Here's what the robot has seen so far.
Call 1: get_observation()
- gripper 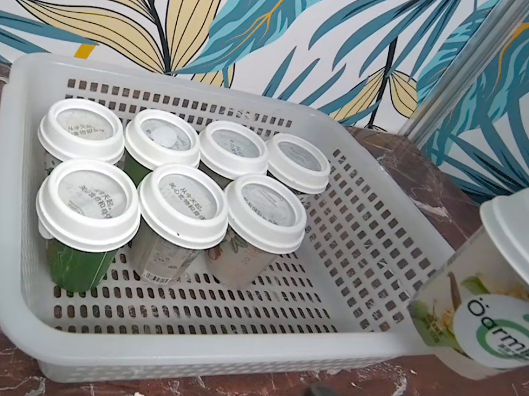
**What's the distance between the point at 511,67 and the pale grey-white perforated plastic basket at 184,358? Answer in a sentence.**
In the real scene, the point at 511,67 and the pale grey-white perforated plastic basket at 184,358 are separated by 0.828 m, point to point.

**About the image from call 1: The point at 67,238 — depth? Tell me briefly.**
The depth of the point at 67,238 is 0.242 m.

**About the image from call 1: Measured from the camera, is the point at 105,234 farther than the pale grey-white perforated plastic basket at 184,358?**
yes

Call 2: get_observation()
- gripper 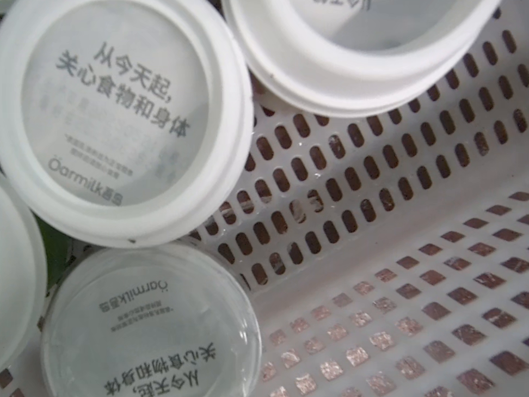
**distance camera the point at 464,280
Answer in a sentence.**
The point at 464,280 appears at a camera distance of 0.153 m.

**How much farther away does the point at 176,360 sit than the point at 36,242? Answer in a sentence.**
The extra depth of the point at 176,360 over the point at 36,242 is 0.022 m.

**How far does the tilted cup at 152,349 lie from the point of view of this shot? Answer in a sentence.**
The tilted cup at 152,349 appears at a camera distance of 0.112 m.

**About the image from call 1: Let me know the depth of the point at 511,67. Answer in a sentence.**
Relative to the camera, the point at 511,67 sits at a depth of 0.846 m.

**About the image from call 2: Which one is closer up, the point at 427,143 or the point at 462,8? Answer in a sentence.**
Of the point at 427,143 and the point at 462,8, the lower depth value goes to the point at 462,8.

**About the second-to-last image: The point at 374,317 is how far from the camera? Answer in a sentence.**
The distance between the lens and the point at 374,317 is 0.414 m.

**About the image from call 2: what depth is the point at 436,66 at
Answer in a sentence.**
The range from the camera to the point at 436,66 is 0.107 m.

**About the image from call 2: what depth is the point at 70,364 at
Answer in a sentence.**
Judging by eye, the point at 70,364 is 0.104 m from the camera.

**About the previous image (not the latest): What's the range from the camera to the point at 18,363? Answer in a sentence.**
From the lens, the point at 18,363 is about 0.244 m away.

